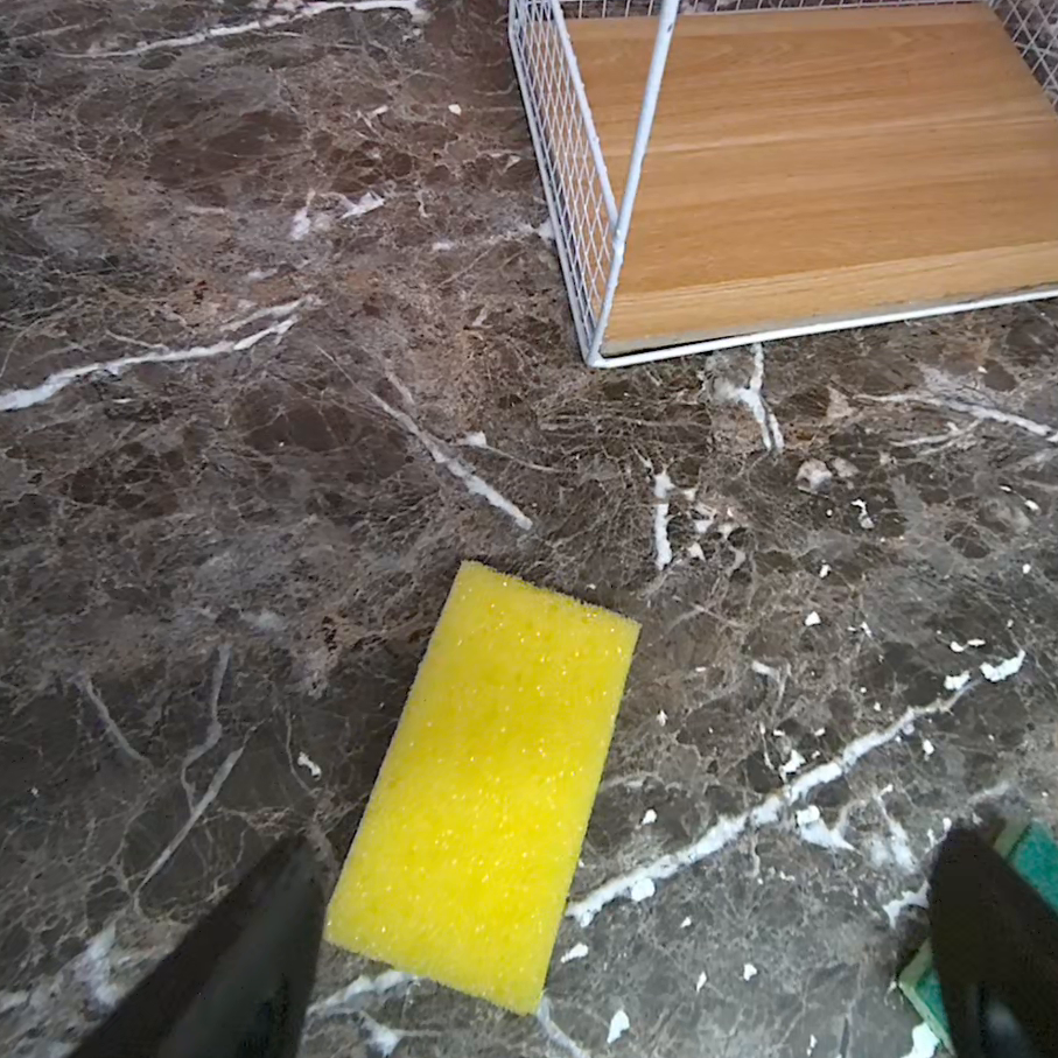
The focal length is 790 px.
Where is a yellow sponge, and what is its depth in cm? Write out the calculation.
Pixel: (452, 889)
Edge pixels: (390, 749), (587, 821)
Span in pixels = sqrt((587 - 390)^2 + (821 - 749)^2) = 210 px
Physical span ≈ 6.7 cm
Distance = focal length * physical span / span in pixels = 790 * 6.7 / 210 = 25.2 cm
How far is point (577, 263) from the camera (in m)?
0.358
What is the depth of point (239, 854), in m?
0.254
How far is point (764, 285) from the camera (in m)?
0.362
